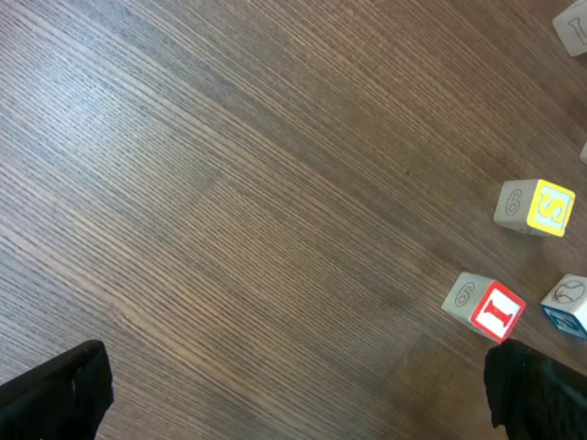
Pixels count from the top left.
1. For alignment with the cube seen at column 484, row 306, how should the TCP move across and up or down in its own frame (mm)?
Right by 107 mm; down by 77 mm
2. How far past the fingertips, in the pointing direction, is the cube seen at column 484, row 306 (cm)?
About 11.8 cm
